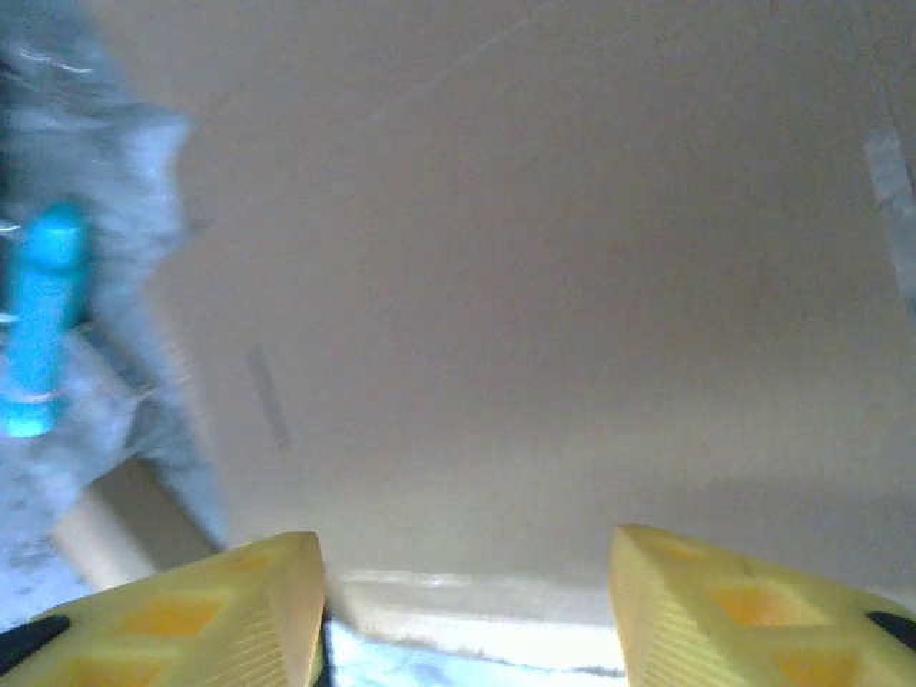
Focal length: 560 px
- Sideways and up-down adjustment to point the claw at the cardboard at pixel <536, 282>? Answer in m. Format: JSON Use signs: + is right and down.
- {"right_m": 0.024, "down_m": -0.013}
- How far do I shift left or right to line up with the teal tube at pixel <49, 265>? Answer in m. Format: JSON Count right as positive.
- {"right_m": -0.217}
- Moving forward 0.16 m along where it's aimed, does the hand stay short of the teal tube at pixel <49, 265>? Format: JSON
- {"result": true}
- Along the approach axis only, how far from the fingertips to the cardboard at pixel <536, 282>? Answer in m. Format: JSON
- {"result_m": 0.101}
